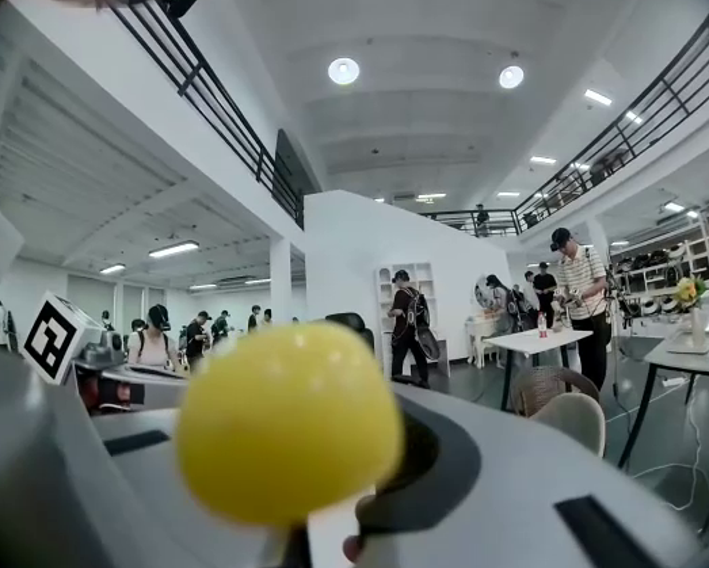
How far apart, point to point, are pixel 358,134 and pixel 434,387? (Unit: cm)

612

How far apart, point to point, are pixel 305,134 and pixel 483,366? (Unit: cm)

618

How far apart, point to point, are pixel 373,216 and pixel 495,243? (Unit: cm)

353

